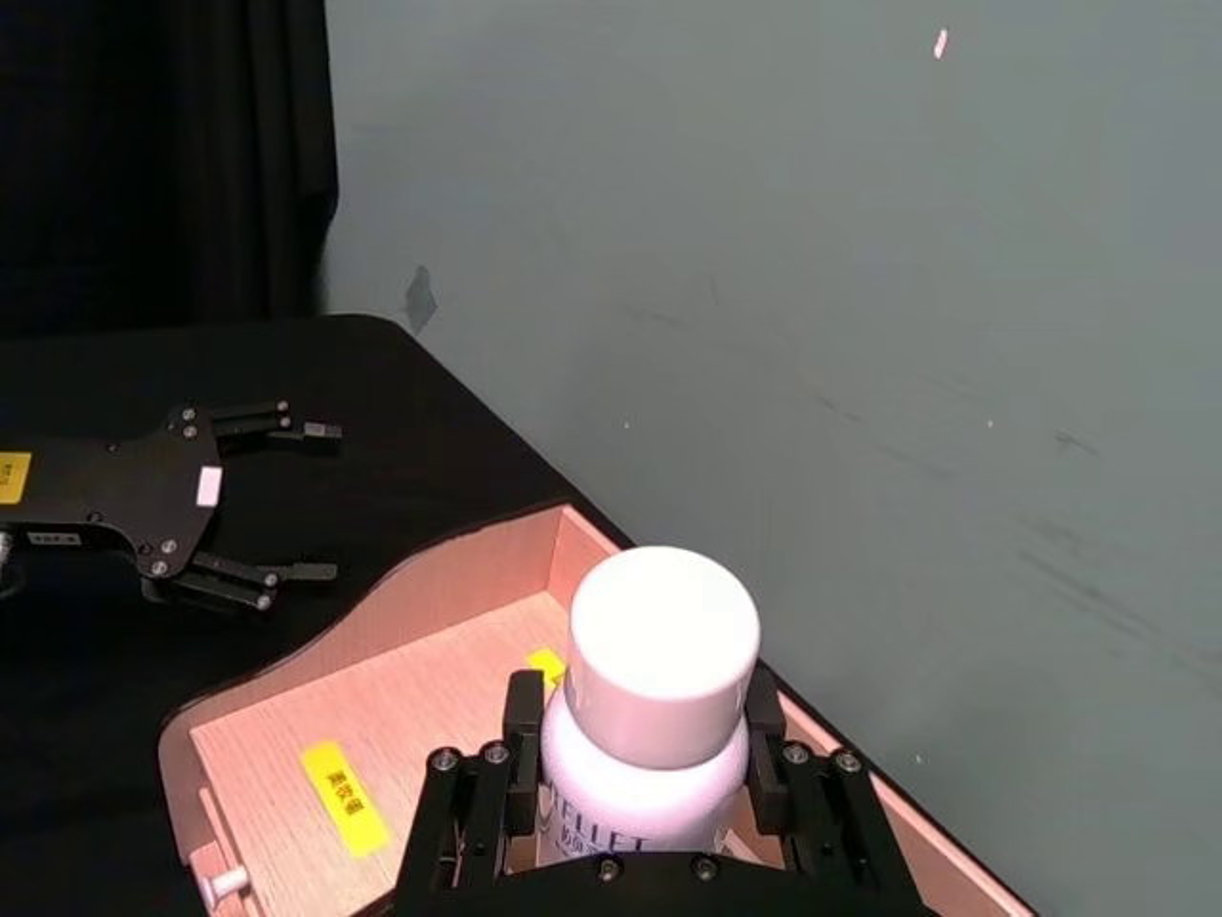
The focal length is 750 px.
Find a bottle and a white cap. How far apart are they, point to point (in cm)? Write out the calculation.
Bottle: pixel (642, 721), depth ≈ 12.6 cm
White cap: pixel (663, 625), depth ≈ 13.3 cm
Offset in the image plane ≈ 1.5 cm
Depth offset = 13.3 - 12.6 = 0.7 cm
Straight-line distance = √(offset in the image plane² + depth offset²) = √(1.5² + 0.7²) = 1.7 cm
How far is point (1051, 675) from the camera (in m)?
0.36
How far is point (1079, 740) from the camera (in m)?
0.36
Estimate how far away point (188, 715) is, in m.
0.28
